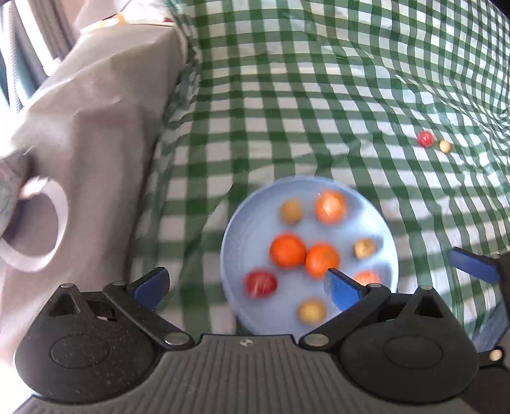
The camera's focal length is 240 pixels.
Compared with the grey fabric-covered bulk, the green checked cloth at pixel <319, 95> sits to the right in the photo.
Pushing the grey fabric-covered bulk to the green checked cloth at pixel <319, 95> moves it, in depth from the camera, farther
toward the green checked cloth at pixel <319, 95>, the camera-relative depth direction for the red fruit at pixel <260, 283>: farther
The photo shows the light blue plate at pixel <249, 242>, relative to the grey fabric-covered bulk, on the right.
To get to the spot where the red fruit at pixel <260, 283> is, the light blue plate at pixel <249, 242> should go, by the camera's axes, 10 millimetres to the right, 35 millimetres down and 35 millimetres back.
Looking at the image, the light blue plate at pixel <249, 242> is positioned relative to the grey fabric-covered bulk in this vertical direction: down.
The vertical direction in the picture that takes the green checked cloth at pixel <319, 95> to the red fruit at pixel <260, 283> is down.
